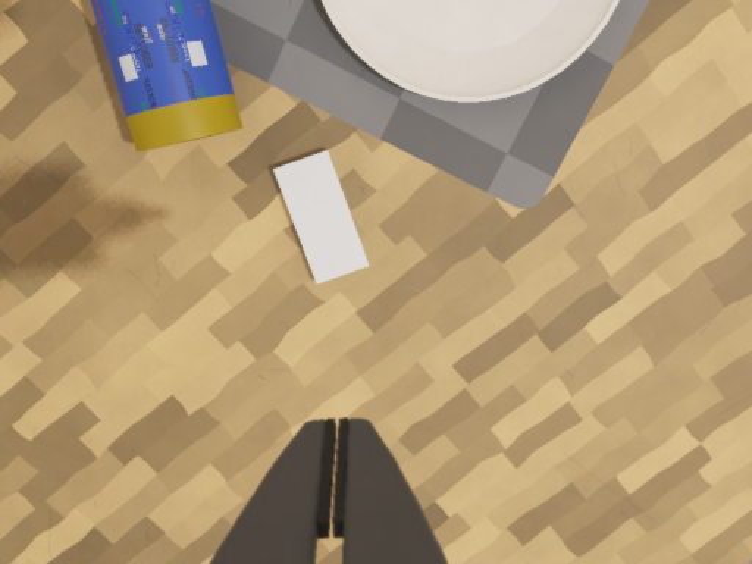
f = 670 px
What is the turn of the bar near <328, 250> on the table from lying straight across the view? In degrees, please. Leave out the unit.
71
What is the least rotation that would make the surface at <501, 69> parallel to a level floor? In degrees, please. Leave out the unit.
17
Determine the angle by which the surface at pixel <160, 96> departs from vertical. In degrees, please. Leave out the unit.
86
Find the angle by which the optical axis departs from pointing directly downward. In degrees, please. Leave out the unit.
14
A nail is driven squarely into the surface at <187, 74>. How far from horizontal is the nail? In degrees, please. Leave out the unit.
63
